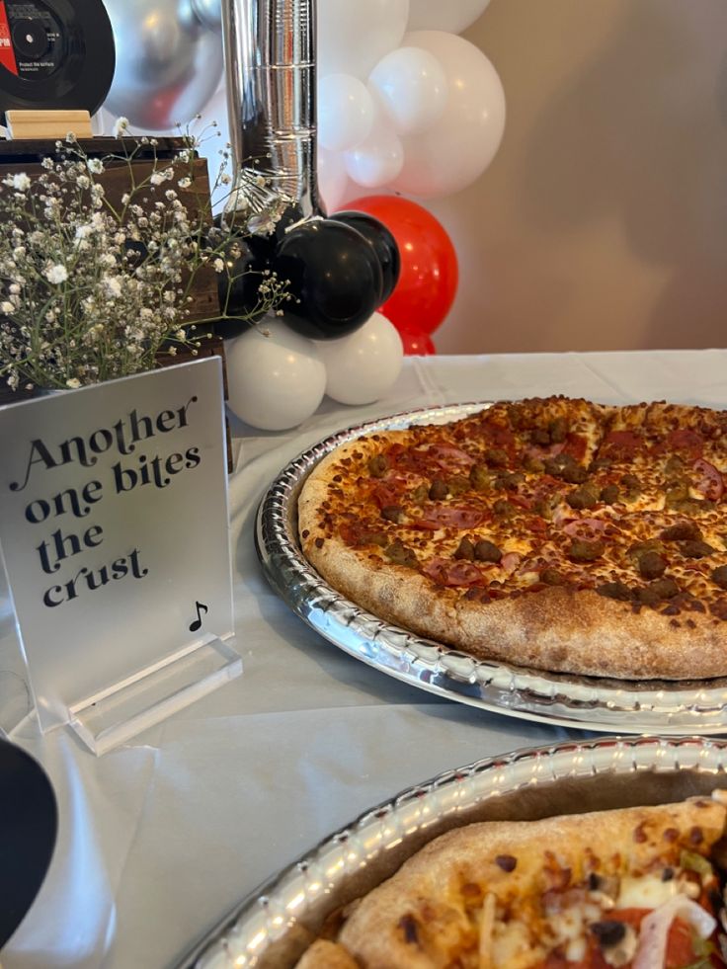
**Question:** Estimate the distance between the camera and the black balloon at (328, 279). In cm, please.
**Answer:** 99 centimetres

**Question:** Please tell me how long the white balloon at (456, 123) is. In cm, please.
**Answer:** 21 centimetres

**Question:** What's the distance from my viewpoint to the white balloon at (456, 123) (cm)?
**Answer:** 153 centimetres

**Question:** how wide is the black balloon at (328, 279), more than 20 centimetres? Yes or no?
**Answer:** no

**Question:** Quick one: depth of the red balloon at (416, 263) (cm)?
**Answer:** 151 centimetres

